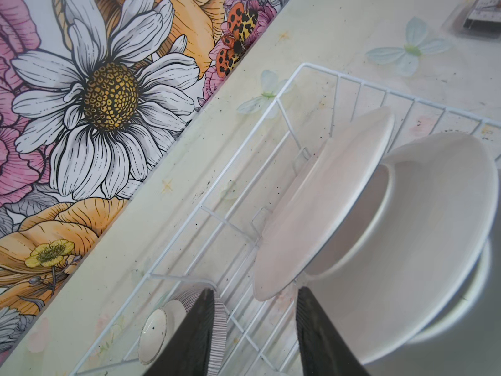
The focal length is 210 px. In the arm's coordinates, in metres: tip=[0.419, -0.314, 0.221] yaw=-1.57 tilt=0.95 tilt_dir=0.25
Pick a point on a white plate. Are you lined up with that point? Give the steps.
White plate: at (279, 253)
Going straight down, the gripper lands at: (278, 298)
Gap right in the image ≈ 0.000 m
Gap up in the image ≈ 0.026 m
Image right, in the arm's axes = (cos(yaw), sin(yaw)) = (cos(-1.57), sin(-1.57)) = (0.001, -1.000)
Image up, in the arm's axes = (-sin(yaw), cos(yaw)) = (1.000, 0.001)
Move = gap right × image right + gap up × image up = 0.000 × (0.001, -1.000) + 0.026 × (1.000, 0.001) = (0.026, 0.000) m
New position = tip + move = (0.419, -0.314) + (0.026, 0.000) = (0.445, -0.314) m
Length of the move = √(0.026² + 0.000²) = 0.026 m
Lined up (within 0.02 m)? 0.026 ≥ 0.02, so no
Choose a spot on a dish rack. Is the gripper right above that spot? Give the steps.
Dish rack: at (208, 253)
Going straight down, the gripper lands at: (278, 298)
Gap right in the image ≈ -0.145 m
Gap up in the image ≈ 0.051 m
Image right, in the arm's axes = (cos(yaw), sin(yaw)) = (cos(-1.57), sin(-1.57)) = (0.001, -1.000)
Image up, in the arm's axes = (-sin(yaw), cos(yaw)) = (1.000, 0.001)
Move = gap right × image right + gap up × image up = -0.145 × (0.001, -1.000) + 0.051 × (1.000, 0.001) = (0.051, 0.145) m
New position = tip + move = (0.419, -0.314) + (0.051, 0.145) = (0.470, -0.169) m
Length of the move = √(0.051² + 0.145²) = 0.154 m
Lined up (within 0.02 m)? 0.154 ≥ 0.02, so no
